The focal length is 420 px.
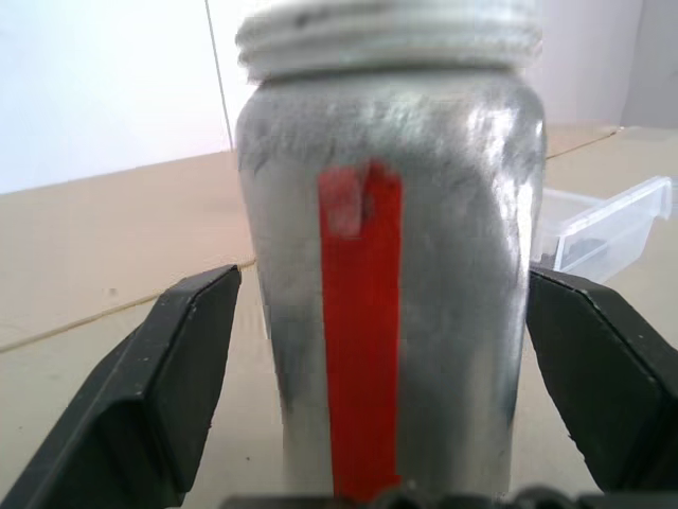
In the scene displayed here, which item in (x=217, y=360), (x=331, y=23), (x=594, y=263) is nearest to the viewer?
(x=331, y=23)

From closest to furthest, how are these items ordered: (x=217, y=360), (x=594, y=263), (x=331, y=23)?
1. (x=331, y=23)
2. (x=217, y=360)
3. (x=594, y=263)

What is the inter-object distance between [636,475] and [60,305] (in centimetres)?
24.2

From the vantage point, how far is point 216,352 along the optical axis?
0.08m

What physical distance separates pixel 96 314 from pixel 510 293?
0.667 feet

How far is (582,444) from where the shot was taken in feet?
0.24

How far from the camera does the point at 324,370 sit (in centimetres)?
6.8

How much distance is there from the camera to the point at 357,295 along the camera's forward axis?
6.4 centimetres

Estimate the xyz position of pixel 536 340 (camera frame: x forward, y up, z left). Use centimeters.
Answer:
(8.7, -1.8, -4.2)

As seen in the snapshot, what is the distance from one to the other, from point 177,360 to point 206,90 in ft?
1.89

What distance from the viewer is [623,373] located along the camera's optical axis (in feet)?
0.21

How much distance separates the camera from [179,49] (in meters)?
0.53

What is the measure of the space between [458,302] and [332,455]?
0.04m

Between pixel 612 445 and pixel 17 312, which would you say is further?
pixel 17 312

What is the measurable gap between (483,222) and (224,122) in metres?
0.59

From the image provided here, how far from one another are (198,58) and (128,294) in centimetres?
43.7

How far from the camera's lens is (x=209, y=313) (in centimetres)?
7.9

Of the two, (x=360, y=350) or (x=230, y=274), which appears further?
(x=230, y=274)

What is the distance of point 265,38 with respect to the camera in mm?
60

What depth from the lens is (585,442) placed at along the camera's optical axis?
73mm

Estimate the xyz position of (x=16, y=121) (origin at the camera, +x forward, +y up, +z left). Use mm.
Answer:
(449, 149, 351)

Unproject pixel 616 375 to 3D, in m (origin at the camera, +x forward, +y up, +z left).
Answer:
(0.065, -0.019, -0.044)

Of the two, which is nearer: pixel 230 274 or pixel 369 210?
pixel 369 210
